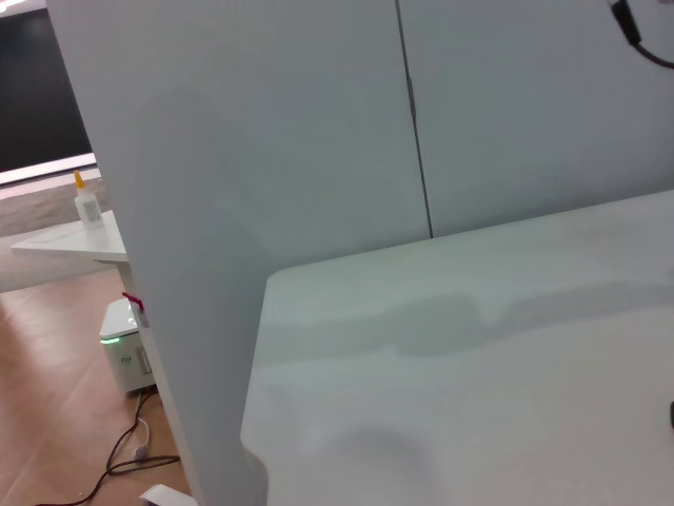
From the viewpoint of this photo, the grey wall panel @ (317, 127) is 74.6 cm away.
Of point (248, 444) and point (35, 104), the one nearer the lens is point (248, 444).
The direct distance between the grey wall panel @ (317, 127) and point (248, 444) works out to 41.7 cm.
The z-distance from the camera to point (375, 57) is 73.1 cm.
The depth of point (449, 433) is 41.9 cm.
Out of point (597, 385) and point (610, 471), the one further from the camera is point (597, 385).
